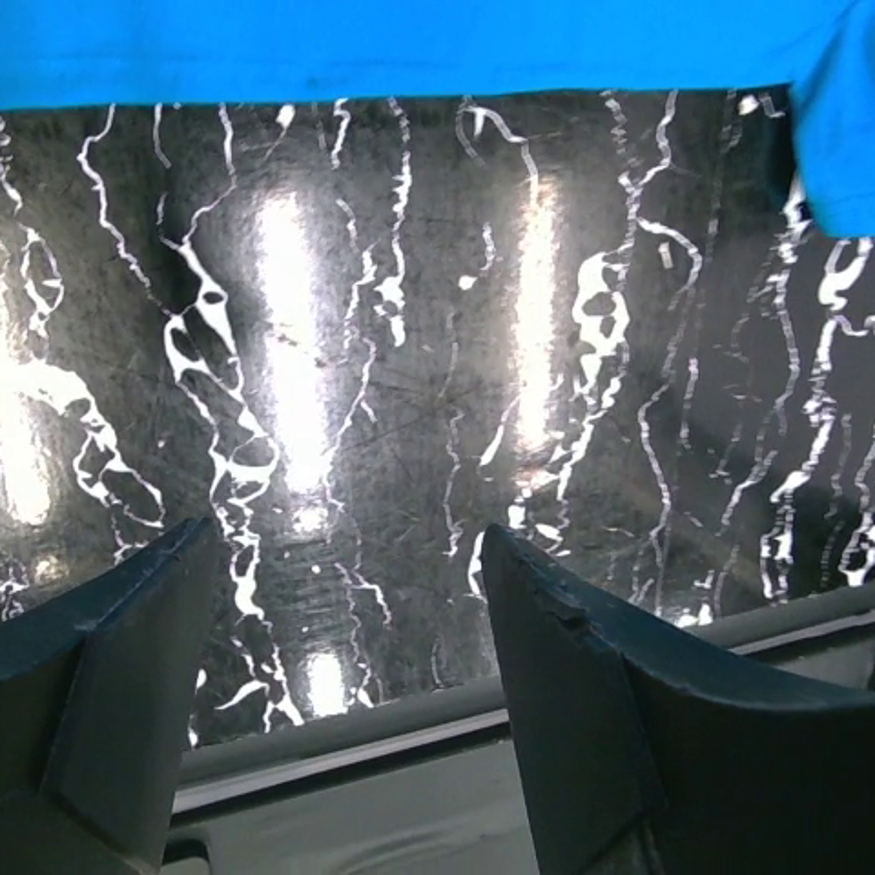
The blue cloth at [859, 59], left of the hand or right of it?
right

How far must the jaws travel forward to reach the level of the blue cloth in centimeters? Just the number.
21.7

